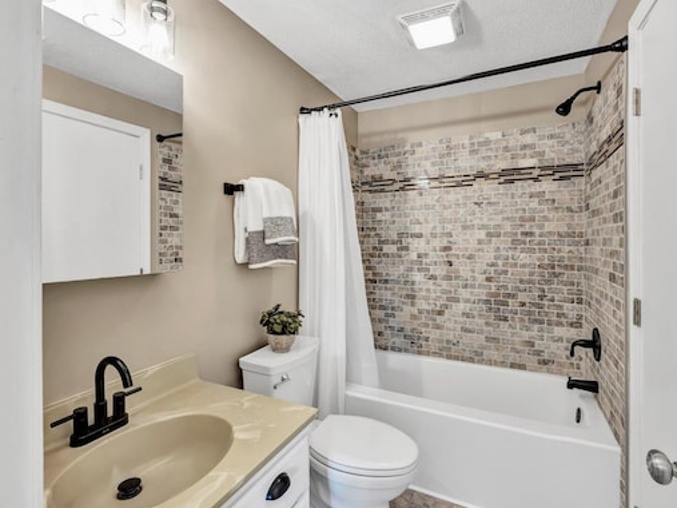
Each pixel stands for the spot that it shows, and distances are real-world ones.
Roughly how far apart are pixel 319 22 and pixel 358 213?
157cm

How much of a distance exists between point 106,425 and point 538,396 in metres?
2.46

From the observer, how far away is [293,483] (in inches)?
44.8

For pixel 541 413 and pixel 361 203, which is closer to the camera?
pixel 541 413

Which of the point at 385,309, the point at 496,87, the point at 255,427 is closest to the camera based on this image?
the point at 255,427

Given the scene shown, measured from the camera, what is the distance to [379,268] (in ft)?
9.87

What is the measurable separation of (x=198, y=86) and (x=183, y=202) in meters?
0.54

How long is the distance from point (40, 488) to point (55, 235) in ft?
3.05

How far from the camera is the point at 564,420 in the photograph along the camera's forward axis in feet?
7.38

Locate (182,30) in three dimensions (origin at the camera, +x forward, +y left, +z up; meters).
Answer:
(1.48, 0.67, 0.97)

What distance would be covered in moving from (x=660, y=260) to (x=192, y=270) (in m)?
1.81

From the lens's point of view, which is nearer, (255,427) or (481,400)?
(255,427)

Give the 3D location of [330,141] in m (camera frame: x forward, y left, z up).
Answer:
(2.18, 0.05, 0.72)

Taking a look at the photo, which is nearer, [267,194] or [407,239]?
[267,194]

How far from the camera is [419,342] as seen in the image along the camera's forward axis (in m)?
2.87

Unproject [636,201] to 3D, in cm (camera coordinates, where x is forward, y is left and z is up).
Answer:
(135, -118, 21)

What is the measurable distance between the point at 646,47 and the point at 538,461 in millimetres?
1851

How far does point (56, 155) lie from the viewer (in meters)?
1.05

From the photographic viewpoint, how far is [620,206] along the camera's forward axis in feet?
5.05

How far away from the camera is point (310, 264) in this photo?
2208 mm

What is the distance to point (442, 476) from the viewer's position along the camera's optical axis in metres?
1.94

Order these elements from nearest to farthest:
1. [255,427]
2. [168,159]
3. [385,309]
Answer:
[255,427]
[168,159]
[385,309]

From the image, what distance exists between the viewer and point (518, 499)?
177 centimetres
